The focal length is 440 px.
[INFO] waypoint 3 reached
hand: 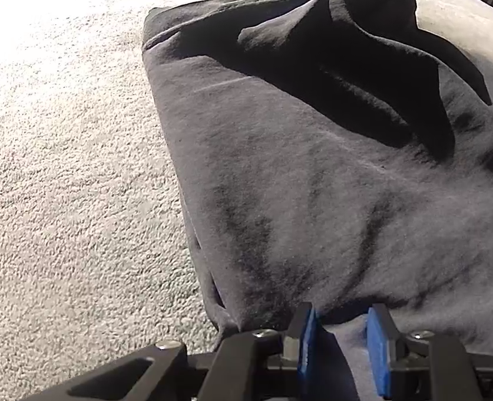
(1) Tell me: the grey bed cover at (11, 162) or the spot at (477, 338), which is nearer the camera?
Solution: The spot at (477, 338)
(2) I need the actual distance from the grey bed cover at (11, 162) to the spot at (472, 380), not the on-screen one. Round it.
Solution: About 21 cm
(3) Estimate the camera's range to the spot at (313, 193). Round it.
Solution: About 18 cm
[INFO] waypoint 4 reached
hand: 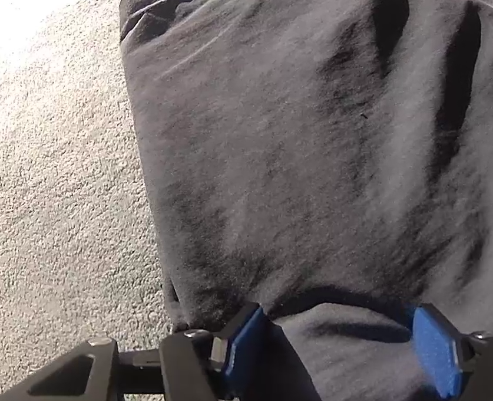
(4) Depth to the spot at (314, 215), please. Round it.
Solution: About 16 cm
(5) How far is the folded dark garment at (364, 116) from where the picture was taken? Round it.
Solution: About 18 cm
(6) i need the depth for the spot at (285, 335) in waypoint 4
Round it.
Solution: About 15 cm
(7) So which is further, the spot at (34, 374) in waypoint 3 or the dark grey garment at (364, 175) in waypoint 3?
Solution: The dark grey garment at (364, 175) in waypoint 3
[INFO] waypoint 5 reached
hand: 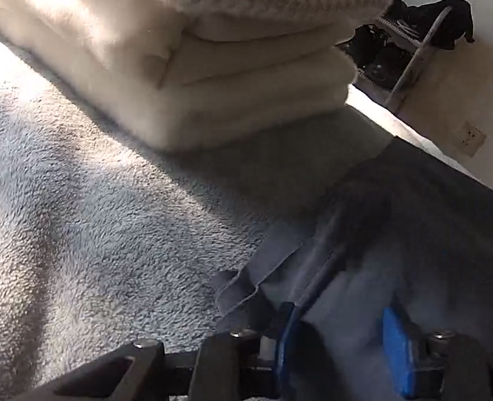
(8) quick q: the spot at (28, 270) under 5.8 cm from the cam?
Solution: No
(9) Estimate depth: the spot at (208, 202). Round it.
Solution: About 20 cm
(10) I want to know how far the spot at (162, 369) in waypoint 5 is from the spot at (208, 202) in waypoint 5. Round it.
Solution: About 11 cm
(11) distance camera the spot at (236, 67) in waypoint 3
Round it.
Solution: About 22 cm
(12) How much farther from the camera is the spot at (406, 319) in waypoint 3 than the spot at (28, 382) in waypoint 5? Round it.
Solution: 4 cm
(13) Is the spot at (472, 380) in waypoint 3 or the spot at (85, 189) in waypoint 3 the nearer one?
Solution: The spot at (472, 380) in waypoint 3
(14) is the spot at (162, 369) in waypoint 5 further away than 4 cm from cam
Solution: Yes
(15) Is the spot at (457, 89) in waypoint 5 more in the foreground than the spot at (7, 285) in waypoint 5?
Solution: No
